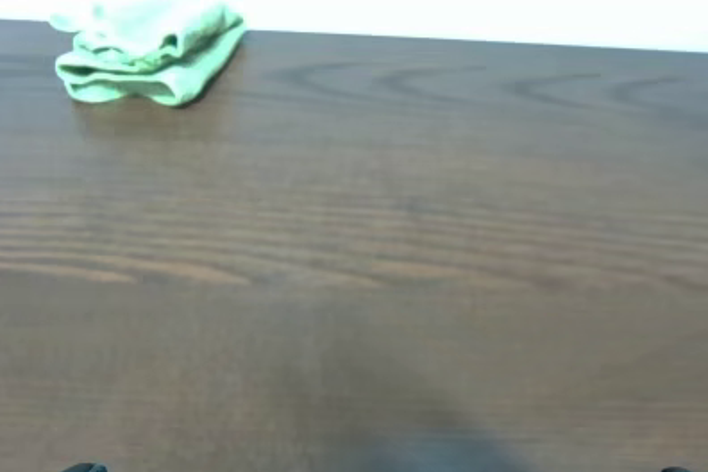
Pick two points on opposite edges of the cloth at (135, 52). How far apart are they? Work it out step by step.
Real size ≈ 12.9 cm
Opposite edges: (68, 52), (233, 52)
Size in pixels = 233 - 68 = 165 px
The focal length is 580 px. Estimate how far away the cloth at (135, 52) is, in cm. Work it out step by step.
Depth = focal length · real size / size in pixels = 580 · 12.9 / 165 = 45.3 cm
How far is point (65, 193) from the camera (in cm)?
36.4
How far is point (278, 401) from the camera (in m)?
0.266
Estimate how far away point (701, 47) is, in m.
0.606
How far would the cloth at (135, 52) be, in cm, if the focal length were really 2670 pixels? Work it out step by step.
Depth = focal length · real size / size in pixels = 2670 · 12.9 / 165 = 208.7 cm
